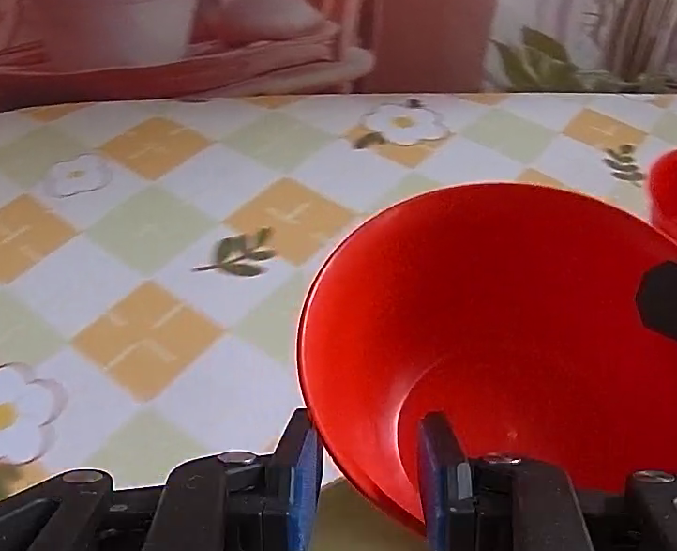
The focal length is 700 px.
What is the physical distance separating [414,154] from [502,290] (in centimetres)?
26.4

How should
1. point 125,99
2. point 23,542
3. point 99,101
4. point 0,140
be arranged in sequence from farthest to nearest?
point 125,99
point 99,101
point 0,140
point 23,542

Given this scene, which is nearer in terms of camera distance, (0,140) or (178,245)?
(178,245)

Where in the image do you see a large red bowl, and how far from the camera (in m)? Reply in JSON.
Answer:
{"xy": [529, 339], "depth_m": 0.208}

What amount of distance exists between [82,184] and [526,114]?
31.8cm

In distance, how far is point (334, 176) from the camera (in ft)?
1.416

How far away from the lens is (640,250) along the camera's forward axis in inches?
7.31

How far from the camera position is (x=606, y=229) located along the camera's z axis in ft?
0.624

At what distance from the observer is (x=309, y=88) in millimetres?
606

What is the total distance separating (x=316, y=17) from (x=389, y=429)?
462 mm

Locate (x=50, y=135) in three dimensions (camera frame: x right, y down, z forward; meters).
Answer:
(-0.197, -0.094, 0.444)

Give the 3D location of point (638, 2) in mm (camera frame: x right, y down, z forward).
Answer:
(303, -277, 630)

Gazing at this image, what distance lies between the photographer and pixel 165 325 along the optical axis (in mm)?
345

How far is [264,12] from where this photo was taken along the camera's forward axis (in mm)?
549

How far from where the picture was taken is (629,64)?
0.685m

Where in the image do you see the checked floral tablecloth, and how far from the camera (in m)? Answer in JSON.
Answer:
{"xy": [22, 283], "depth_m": 0.354}

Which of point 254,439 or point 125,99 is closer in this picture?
point 254,439

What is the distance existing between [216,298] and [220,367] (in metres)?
0.043

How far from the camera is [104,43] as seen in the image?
1.690 feet
